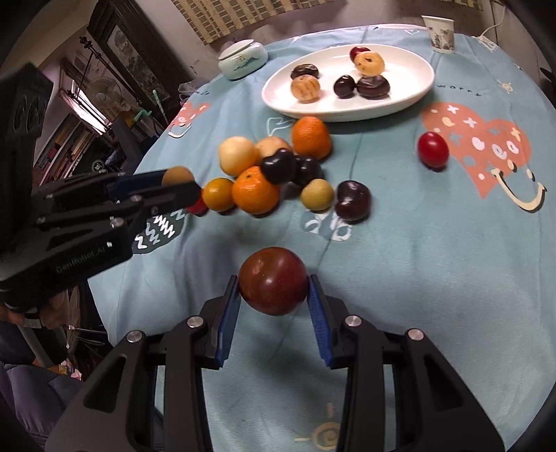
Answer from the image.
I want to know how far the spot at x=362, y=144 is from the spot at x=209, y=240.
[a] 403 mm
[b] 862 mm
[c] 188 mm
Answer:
[c]
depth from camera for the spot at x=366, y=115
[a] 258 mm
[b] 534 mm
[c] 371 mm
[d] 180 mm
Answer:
[d]
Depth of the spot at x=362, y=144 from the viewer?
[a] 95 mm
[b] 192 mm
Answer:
[b]
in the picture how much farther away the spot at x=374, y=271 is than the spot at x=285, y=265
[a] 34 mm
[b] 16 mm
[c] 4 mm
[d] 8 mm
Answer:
[a]
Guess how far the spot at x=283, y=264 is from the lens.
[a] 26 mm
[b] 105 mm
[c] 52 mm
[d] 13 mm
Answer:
[b]
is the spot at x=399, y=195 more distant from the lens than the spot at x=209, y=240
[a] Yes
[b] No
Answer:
[b]
